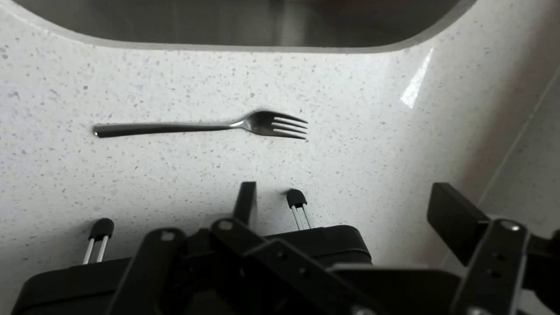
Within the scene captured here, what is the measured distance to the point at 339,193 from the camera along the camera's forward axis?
0.375 metres

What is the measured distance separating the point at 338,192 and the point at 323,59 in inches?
6.42

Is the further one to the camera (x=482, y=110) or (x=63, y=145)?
(x=482, y=110)

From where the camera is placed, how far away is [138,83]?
24.6cm

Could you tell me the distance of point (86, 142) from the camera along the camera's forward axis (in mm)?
263

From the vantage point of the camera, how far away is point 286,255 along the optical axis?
0.300ft

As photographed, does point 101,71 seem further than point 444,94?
No

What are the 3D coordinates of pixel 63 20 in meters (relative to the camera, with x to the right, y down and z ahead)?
(-0.154, -0.097, 0.225)

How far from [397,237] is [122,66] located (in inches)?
15.97

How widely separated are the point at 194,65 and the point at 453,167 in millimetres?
333

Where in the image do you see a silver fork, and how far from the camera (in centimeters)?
(197, 127), 27.4 centimeters

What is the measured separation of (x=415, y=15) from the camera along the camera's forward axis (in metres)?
0.308

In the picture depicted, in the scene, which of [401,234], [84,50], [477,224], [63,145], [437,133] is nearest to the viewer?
[477,224]

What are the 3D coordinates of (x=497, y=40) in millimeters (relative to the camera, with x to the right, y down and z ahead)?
(207, -114, 309)

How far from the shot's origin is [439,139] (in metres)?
0.368

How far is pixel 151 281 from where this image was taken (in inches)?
3.41

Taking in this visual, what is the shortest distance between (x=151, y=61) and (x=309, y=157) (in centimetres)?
17.1

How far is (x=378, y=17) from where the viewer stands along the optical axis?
0.310 metres
